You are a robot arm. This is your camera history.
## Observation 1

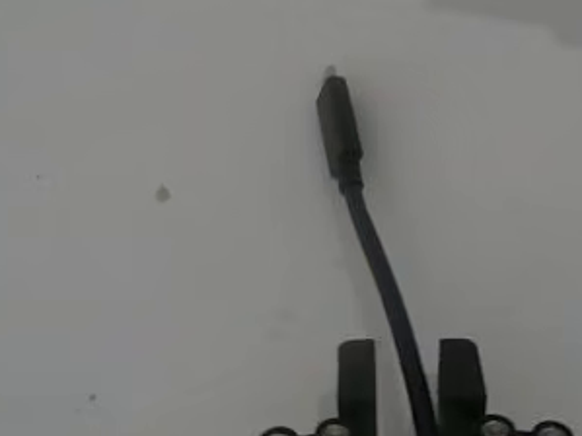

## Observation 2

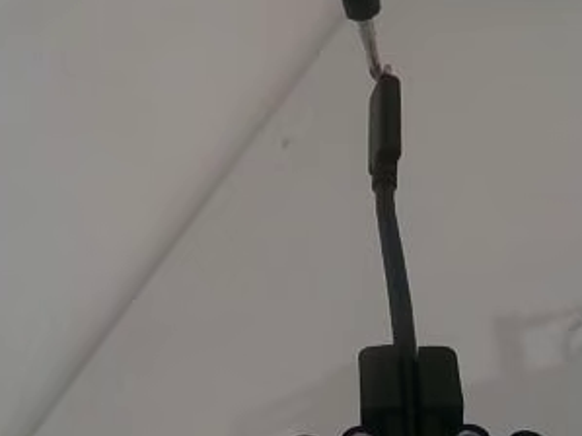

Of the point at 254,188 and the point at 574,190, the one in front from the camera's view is the point at 574,190.
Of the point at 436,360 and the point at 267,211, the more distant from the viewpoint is the point at 267,211.
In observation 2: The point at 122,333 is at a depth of 467 mm.
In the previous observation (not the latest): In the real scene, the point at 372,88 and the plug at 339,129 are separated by 24 mm, point to point.
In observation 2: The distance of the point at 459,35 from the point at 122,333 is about 328 mm.
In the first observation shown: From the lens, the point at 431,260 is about 184 mm away.
